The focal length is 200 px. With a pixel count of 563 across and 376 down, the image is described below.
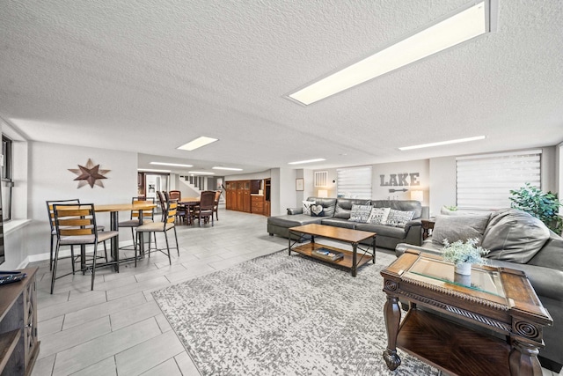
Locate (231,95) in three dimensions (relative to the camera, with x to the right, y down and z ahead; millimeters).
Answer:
(-450, -836, 1849)

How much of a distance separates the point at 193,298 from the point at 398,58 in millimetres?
2869

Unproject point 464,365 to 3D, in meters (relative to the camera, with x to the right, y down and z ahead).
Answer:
(1.07, 1.04, 1.19)

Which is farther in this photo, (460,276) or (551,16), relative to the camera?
(460,276)

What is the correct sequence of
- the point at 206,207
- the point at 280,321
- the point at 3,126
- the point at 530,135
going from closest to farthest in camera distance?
the point at 280,321 < the point at 3,126 < the point at 530,135 < the point at 206,207

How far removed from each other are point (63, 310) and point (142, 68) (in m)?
2.44

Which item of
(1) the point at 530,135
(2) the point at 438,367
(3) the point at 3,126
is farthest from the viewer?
(1) the point at 530,135

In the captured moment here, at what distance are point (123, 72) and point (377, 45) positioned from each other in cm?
172

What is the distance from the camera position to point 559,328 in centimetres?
129

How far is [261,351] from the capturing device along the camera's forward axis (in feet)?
5.03

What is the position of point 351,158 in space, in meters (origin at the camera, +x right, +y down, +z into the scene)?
(1.90, -0.81, 5.55)

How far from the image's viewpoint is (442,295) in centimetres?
121

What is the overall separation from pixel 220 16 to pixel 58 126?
3.15 meters

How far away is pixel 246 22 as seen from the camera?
3.37 feet

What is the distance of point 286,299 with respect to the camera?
2242 mm

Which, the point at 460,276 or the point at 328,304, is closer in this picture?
the point at 460,276

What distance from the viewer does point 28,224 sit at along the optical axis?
3410 millimetres

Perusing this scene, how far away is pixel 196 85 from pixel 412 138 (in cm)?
335

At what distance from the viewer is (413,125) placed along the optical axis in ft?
8.89

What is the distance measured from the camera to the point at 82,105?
6.70 ft

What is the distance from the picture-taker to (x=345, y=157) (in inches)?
213

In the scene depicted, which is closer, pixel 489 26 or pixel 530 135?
pixel 489 26

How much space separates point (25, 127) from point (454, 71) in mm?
4796
